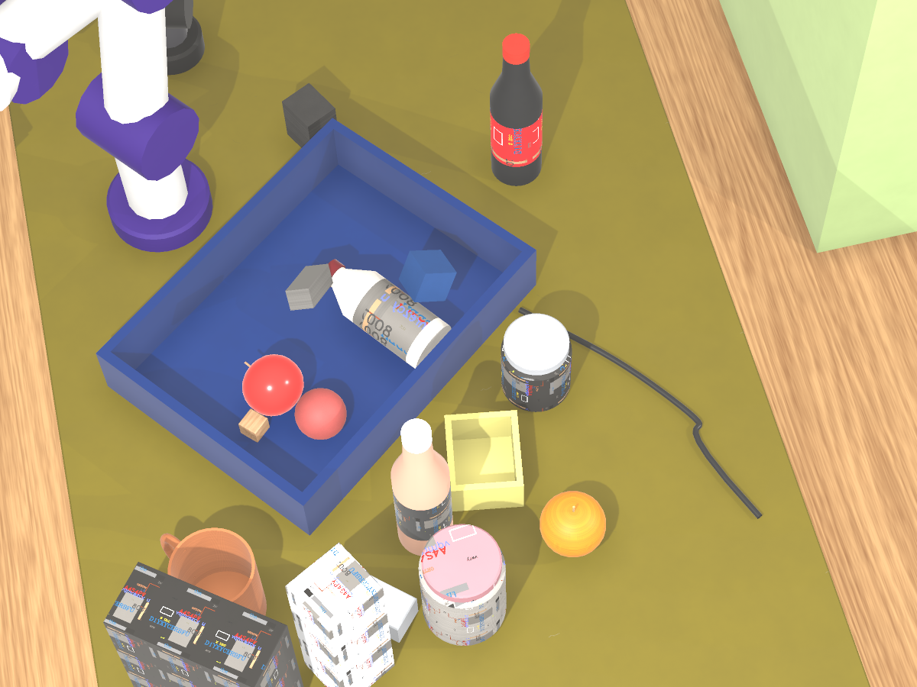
What's the z-distance of the bottle at pixel [387, 313] from the camera? Roughly is fine.
222 cm.
How far from the camera would you say the jar at pixel [463, 585] is? Roughly is fine.
200 cm.
Estimate how far from the lens the surface at [557, 540] is. Roughly is fine.
211 cm.
How long would a straight line from the ball at pixel [320, 414] to the surface at [83, 411] be? Roughly is fine.
28 cm.
Taking depth into account, what's the distance between the jar at pixel [463, 585] and the block at pixel [306, 114]? Roughly is fine.
66 cm.
For the block at pixel [306, 114] and the surface at [778, 190], whose distance to the camera is larger?
The surface at [778, 190].
Taking 430 cm as the threshold, is the ball at pixel [320, 414] beyond it from the camera?
No.
